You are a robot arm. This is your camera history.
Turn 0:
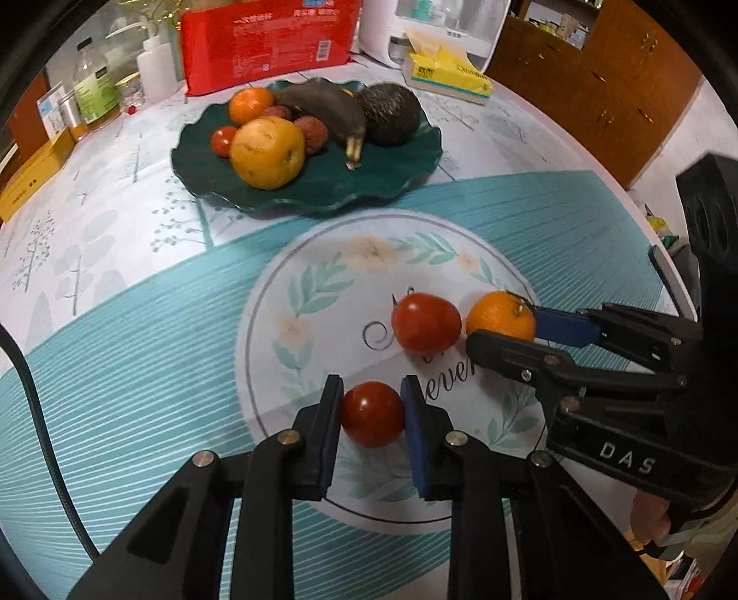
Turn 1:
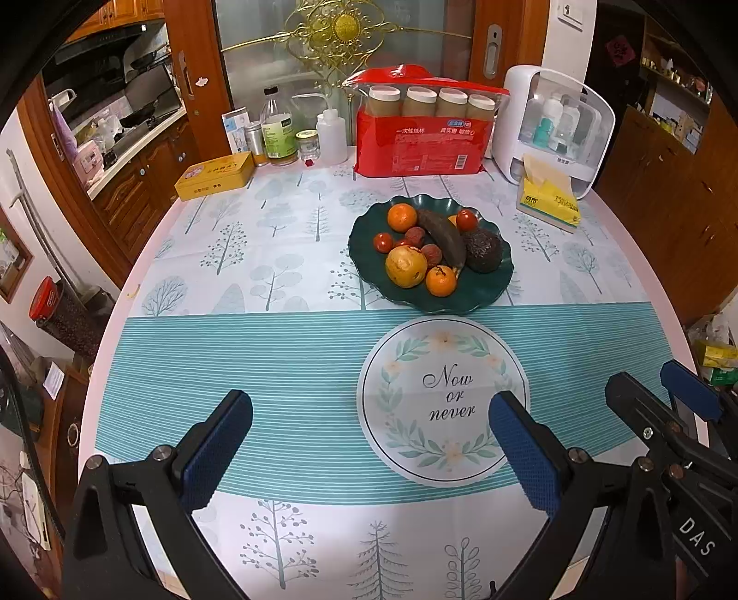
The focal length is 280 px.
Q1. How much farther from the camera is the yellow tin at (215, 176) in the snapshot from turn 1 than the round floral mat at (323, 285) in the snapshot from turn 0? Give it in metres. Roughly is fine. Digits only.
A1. 0.34

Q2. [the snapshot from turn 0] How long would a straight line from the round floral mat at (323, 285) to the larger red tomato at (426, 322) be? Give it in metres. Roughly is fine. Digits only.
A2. 0.06

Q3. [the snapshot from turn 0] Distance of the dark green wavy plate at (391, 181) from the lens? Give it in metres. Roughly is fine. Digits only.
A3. 0.19

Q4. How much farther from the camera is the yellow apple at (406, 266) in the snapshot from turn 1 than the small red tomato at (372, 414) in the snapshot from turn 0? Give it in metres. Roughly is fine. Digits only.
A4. 0.23

